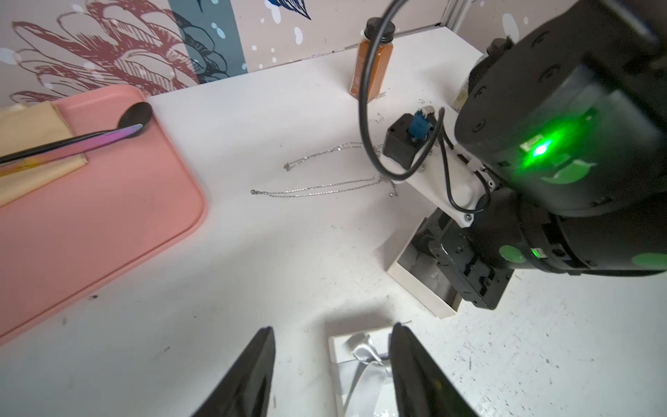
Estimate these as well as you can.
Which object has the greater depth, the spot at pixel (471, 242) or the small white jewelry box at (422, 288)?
small white jewelry box at (422, 288)
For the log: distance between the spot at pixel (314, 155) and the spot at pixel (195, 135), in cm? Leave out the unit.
16.8
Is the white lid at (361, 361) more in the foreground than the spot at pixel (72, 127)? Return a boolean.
True
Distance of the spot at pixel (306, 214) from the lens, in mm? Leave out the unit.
289
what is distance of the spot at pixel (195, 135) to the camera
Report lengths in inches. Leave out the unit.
12.9
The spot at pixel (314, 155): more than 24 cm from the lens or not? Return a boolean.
True
